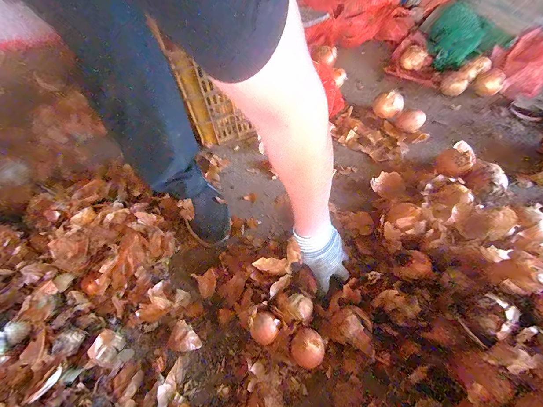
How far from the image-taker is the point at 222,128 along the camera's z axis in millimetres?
737

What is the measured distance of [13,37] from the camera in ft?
3.923

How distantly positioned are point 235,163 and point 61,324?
0.525m

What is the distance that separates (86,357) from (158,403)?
16.5cm

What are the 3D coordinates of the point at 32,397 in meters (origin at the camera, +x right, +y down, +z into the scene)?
(-0.379, 0.308, 0.404)

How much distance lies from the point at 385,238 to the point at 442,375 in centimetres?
24.5

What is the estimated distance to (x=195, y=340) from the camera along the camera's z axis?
1.571ft

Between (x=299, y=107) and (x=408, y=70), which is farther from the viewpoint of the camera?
(x=408, y=70)

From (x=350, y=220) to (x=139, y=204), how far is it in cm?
51.5

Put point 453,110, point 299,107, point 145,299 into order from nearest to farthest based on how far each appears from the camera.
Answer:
point 299,107 < point 145,299 < point 453,110

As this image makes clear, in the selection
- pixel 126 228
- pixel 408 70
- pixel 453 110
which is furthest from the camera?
pixel 408 70

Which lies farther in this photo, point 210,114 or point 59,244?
point 210,114

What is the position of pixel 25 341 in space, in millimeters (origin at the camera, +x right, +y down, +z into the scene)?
(-461, 259, 477)

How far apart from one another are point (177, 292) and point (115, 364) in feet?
0.511

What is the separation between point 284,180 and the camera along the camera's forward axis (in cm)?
35.7

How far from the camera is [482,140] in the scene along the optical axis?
732 millimetres

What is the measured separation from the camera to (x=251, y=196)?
2.222 feet

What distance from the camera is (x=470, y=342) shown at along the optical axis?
386 mm

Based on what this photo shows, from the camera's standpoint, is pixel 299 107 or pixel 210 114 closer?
pixel 299 107

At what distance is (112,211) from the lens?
611 millimetres

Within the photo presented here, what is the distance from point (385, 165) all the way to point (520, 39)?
29.04 inches

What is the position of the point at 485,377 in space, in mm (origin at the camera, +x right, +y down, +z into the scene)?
(306, 250, 364)

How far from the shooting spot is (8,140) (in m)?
0.770
